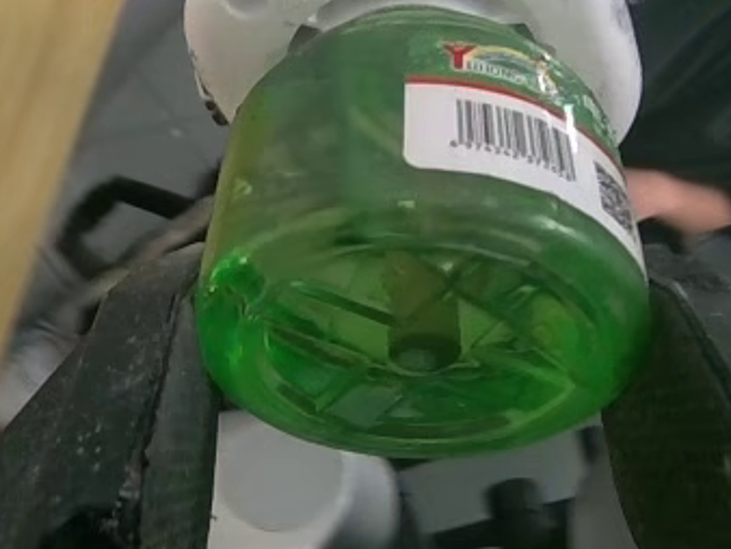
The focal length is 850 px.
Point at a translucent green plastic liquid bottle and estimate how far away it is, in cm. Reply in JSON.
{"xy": [422, 284], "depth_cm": 7.2}
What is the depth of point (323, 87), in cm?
7.9
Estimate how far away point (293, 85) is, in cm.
8.2
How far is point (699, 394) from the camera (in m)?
0.07
